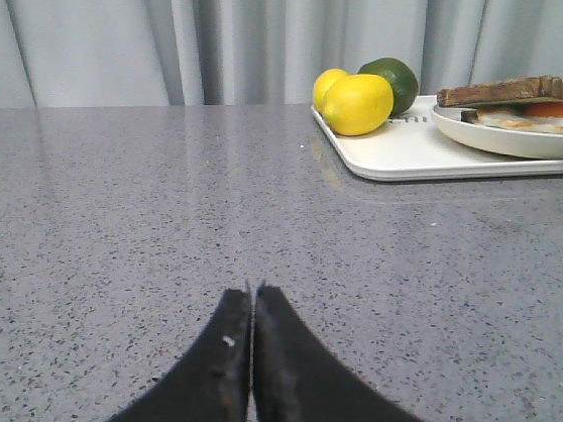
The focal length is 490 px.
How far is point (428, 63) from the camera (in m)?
0.702
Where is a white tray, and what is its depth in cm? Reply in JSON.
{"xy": [406, 148], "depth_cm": 48.7}
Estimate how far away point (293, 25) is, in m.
0.672
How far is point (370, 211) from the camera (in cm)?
35.9
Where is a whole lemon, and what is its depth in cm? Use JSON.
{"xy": [359, 101], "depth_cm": 50.1}
